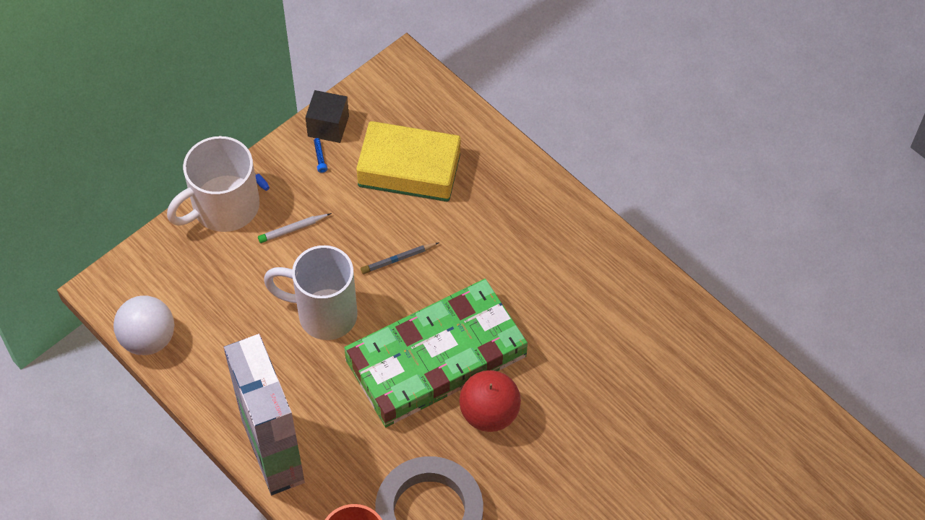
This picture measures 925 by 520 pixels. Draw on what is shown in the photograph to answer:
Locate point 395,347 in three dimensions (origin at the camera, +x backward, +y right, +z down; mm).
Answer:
(-1853, -74, 96)

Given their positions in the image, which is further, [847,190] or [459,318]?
[847,190]

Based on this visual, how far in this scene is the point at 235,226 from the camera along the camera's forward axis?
1963mm

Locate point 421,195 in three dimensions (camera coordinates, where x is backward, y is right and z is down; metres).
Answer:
(-1.990, -0.049, -0.077)

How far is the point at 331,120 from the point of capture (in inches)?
78.73

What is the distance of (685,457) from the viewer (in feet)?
5.997

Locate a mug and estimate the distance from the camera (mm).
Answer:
[320,280], 1906 mm

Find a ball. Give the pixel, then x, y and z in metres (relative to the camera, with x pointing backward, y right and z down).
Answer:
[144, 325], at (-1.834, -0.349, 0.072)

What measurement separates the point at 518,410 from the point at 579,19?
4.047 ft

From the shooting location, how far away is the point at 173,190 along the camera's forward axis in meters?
2.522

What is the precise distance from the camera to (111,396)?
252.7cm

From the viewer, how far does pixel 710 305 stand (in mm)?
1923

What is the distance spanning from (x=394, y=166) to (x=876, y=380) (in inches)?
37.95

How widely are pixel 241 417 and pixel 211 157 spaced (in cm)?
32.4

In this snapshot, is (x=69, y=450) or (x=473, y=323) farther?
(x=69, y=450)

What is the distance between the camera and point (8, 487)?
2452 millimetres

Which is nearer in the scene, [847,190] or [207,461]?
[207,461]

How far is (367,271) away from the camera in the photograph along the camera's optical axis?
193.5 centimetres

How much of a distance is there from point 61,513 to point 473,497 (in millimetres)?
892
